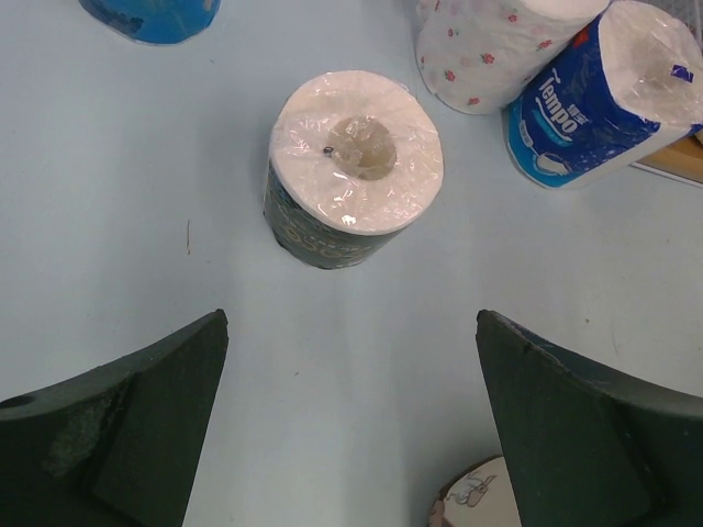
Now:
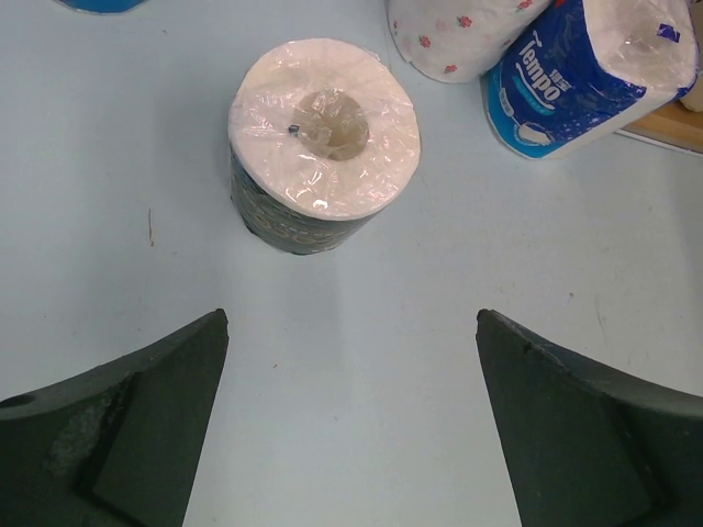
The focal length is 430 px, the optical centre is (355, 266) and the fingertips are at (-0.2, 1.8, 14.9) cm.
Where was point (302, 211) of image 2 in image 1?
[333, 225]
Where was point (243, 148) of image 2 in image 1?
[282, 166]
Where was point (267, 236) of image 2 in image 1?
[295, 249]
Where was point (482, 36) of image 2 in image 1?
[504, 72]
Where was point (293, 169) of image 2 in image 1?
[326, 186]
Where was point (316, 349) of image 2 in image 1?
[335, 359]
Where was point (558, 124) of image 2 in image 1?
[575, 155]
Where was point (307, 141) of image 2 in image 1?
[340, 161]
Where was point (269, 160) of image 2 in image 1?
[305, 177]
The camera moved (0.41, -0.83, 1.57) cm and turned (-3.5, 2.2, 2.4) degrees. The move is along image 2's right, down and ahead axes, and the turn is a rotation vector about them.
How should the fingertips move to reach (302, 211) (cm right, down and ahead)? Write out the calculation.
In image 1: (333, 225)
Lens distortion: small, but the shift is too small to rely on once the turn is undone
Depth by eye: about 21.1 cm
Right of the camera = (x - centre x) * depth / focal length = (302 - 355) * 21.1 / 430 = -2.6 cm
Down from the camera = (y - centre y) * depth / focal length = (211 - 266) * 21.1 / 430 = -2.7 cm
Offset = (right, down, depth) - fingertips = (-2.6, -2.7, 21.1) - (-0.2, 1.8, 14.9) = (-2.4, -4.5, 6.2) cm
Would the fingertips close on that exact spot? no
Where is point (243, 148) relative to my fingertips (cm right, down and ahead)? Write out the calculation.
In image 1: (282, 166)
Lens distortion: small
With the camera's turn undone = (282, 166) rotated by (3.5, -2.2, -2.4) degrees = (259, 141)
Parallax in x = 259 - 243 = 16 px
Pixels from centre = 259 - 355 = -96 px
Depth = (focal length * move right - pixels from centre * move ahead) / parallax = (430 * 0.41 - (-96) * 1.57) / 16 = (176.3 - (-150.72)) / 16 = 327.02 / 16 = 20.4 cm
Right of the camera = (x - centre x) * depth / focal length = (243 - 355) * 20.4 / 430 = -5.3 cm
Down from the camera = (y - centre y) * depth / focal length = (148 - 266) * 20.4 / 430 = -5.6 cm
Offset = (right, down, depth) - fingertips = (-5.3, -5.6, 20.4) - (-0.2, 1.8, 14.9) = (-5.1, -7.4, 5.5) cm
Would the fingertips close on that exact spot? no
